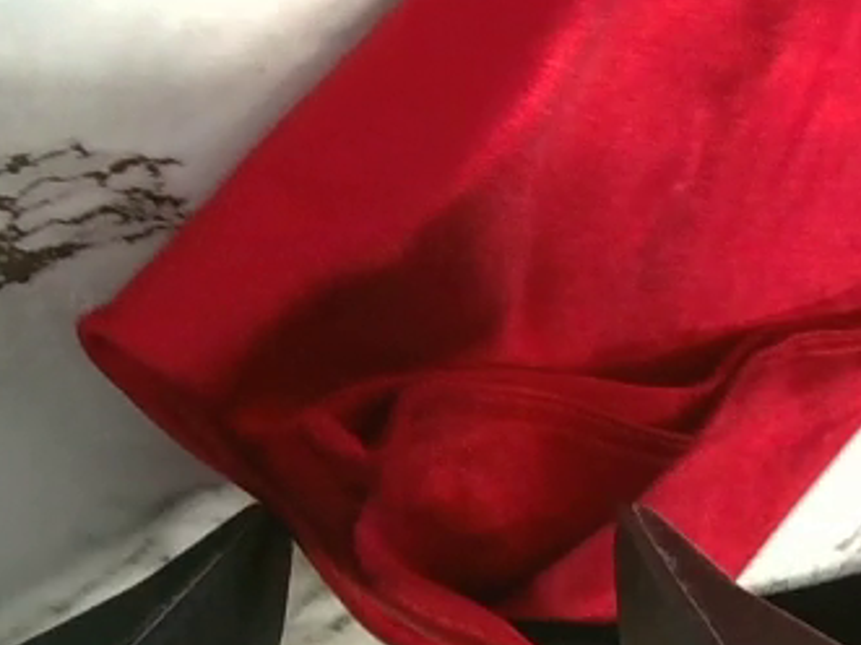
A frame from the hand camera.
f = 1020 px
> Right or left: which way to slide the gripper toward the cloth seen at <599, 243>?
Right
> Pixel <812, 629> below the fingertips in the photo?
Yes
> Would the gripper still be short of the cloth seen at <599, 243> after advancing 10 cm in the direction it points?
No
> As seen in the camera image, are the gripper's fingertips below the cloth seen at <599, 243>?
Yes
